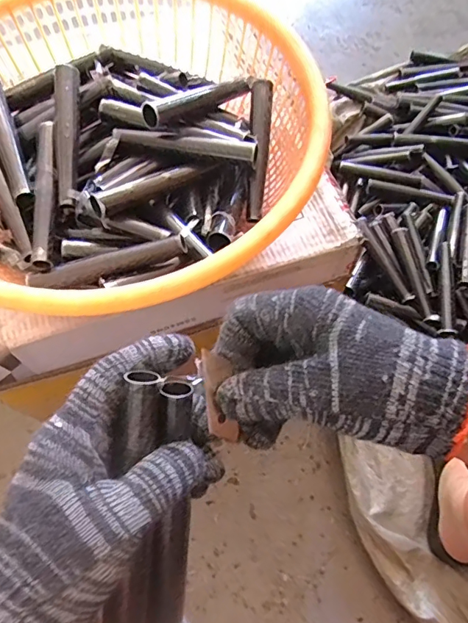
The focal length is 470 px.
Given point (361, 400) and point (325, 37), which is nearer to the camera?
point (361, 400)

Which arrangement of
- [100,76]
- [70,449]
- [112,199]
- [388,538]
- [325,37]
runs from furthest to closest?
[325,37] → [388,538] → [100,76] → [112,199] → [70,449]

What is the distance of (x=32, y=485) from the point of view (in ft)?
0.647

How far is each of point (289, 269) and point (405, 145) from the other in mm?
485

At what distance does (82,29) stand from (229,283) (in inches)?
13.53

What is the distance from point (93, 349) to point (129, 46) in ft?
1.186

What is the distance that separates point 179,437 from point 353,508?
0.501 metres

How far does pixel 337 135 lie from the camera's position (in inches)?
35.46

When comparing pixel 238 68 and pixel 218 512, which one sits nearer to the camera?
pixel 238 68

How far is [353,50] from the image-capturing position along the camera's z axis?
1051 mm

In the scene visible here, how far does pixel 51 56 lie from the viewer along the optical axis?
0.551 metres

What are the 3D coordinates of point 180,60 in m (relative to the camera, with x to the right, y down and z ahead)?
(-0.064, -0.299, 0.565)

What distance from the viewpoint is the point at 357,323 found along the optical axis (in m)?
0.226

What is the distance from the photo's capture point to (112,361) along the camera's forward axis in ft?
0.750

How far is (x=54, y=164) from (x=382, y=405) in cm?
38.4

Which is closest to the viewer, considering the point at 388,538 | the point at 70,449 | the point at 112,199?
the point at 70,449

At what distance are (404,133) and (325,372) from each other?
818 millimetres

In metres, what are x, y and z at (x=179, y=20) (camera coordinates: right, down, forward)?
(-0.061, -0.329, 0.536)

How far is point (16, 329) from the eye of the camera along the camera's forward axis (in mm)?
472

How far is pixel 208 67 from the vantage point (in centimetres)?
55.6

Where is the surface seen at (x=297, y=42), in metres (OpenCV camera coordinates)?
(0.062, -0.260, 0.459)

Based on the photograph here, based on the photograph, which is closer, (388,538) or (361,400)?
(361,400)

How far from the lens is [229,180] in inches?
19.50
